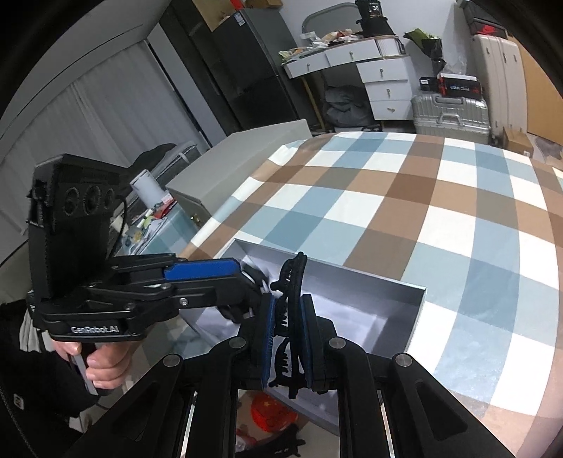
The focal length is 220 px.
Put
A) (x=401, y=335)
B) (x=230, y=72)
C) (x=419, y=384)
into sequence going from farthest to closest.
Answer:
(x=230, y=72) → (x=401, y=335) → (x=419, y=384)

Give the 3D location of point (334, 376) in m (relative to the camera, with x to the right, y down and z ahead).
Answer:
(0.017, 0.047, 0.066)

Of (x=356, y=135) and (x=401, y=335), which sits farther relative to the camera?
(x=356, y=135)

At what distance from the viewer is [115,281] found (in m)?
0.13

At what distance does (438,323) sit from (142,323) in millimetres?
206

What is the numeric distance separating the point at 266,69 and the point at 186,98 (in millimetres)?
1588

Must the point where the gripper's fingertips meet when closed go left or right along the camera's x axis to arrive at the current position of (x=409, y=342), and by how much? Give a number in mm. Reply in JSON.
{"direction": "right", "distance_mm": 63}

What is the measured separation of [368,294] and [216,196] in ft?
1.21

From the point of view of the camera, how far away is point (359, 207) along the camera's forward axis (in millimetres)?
271

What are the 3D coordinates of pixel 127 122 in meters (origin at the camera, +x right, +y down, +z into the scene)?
(-2.300, -1.740, 2.109)

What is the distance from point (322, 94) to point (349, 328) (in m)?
2.12

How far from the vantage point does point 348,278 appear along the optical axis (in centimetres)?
14.8

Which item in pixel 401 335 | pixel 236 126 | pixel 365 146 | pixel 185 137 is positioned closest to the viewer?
pixel 401 335

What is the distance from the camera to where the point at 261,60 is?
4.394 feet

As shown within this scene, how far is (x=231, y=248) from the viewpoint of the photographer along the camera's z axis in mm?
216

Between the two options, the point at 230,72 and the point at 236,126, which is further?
the point at 236,126

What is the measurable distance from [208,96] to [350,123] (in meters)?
1.82

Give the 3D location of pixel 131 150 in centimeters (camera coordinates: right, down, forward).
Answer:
(-226.8, -135.7, 231.8)

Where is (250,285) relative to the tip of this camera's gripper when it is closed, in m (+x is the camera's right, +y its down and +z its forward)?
(-0.025, -0.010, 0.008)

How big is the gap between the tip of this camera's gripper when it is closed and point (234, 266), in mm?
50

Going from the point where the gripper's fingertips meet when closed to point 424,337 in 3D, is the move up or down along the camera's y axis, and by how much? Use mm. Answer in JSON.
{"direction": "down", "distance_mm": 39}

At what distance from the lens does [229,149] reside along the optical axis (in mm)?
586

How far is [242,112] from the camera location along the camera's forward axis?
6.765ft

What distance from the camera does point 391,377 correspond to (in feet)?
0.20

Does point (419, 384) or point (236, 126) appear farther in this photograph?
point (236, 126)

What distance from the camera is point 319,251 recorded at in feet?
0.82

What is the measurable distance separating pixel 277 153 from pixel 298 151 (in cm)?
4.8
